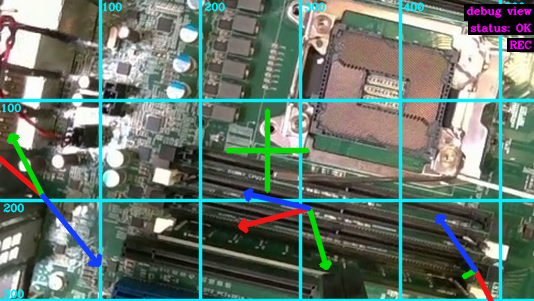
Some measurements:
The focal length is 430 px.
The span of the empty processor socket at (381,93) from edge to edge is six centimetres.
